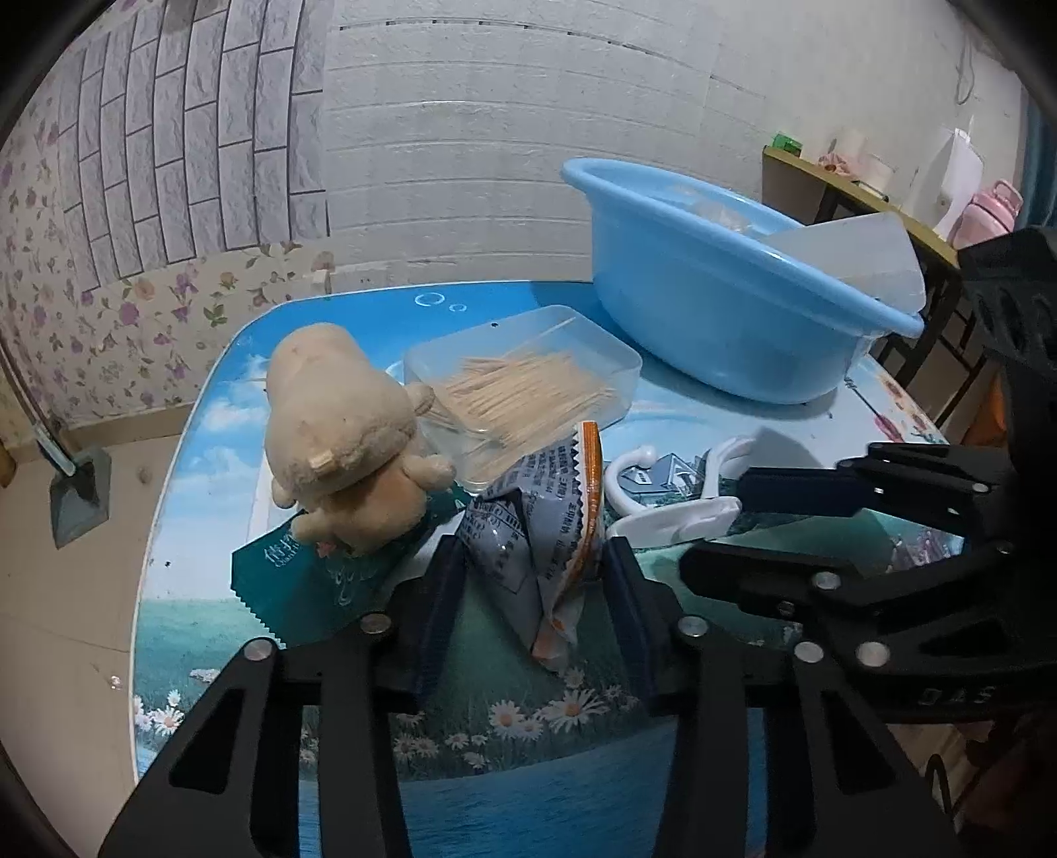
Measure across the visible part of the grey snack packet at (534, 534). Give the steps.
True size ≈ 3.9 cm
Opposite edges: (464, 516), (598, 552)
Apparent size = √((598 − 464)² + (552 − 516)²) = 139 px
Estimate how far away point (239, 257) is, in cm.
56.1
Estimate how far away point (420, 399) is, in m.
0.117
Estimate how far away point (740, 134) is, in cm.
58.8
